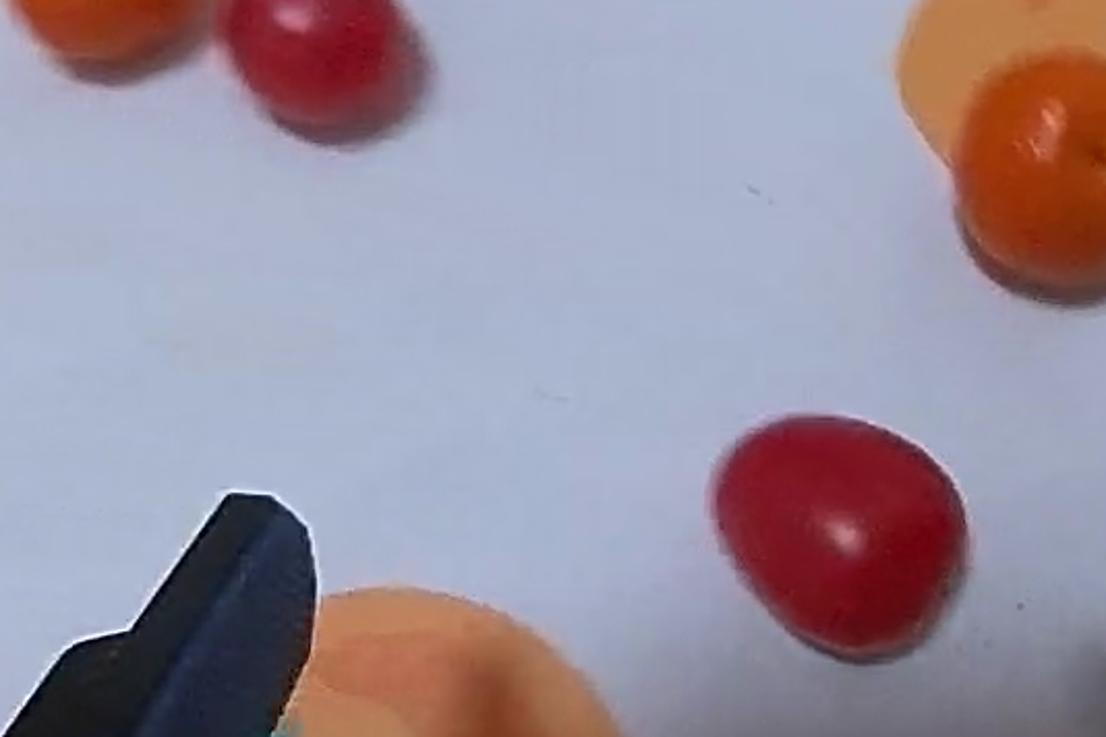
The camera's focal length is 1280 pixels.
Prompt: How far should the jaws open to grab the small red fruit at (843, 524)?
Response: 3.6 cm.

